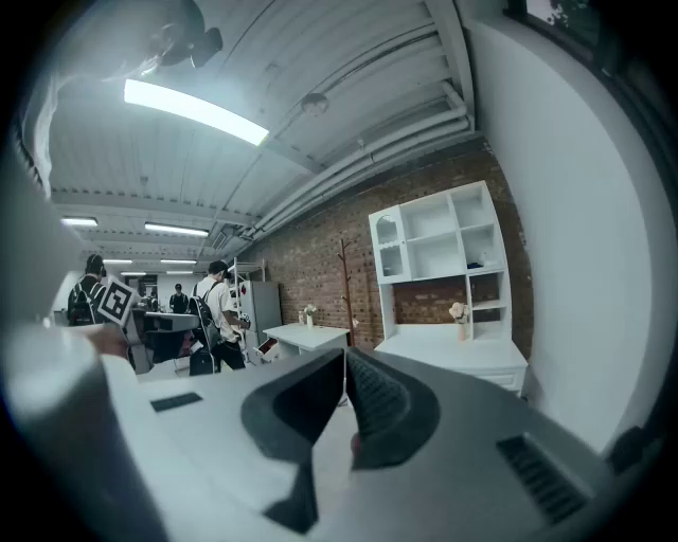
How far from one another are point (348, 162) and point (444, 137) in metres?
0.97

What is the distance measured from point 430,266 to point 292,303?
2185 mm

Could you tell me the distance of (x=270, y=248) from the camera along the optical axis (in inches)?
122.98

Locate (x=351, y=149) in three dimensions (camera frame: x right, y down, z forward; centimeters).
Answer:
(9.8, -149.2, 169.1)

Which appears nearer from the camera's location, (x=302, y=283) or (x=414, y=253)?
(x=414, y=253)

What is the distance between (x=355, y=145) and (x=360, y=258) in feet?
4.54

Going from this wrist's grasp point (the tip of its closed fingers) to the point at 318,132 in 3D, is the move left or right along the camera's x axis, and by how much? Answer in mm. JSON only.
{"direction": "left", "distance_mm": 262}

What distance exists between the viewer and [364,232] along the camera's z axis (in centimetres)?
180.9

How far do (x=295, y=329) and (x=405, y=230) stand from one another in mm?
1864

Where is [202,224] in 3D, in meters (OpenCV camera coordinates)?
(-3.186, -1.044, 2.868)

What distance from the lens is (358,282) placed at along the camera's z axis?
1.86 metres

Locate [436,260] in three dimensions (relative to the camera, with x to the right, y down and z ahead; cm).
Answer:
(81.9, -8.6, 127.9)

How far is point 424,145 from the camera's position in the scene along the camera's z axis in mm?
1205

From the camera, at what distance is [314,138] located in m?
1.47

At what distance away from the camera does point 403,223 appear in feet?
4.07

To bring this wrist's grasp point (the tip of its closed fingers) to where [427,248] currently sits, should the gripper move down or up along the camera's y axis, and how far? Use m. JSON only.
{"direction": "up", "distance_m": 0.256}

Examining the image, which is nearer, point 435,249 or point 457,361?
point 457,361

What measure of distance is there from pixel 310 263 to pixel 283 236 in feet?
3.12

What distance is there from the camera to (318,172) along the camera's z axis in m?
1.86

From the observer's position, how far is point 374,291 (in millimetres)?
1733

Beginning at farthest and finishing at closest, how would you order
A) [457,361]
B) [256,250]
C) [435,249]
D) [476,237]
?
[256,250] → [435,249] → [476,237] → [457,361]

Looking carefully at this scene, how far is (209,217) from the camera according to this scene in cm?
233.0

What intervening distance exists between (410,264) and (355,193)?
120.1cm

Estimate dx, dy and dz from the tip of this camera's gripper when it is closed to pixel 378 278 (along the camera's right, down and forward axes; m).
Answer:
(0.314, 0.017, 1.254)

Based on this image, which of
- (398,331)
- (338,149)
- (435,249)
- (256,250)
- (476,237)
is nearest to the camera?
(476,237)

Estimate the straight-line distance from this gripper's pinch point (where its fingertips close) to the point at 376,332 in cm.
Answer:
176.6
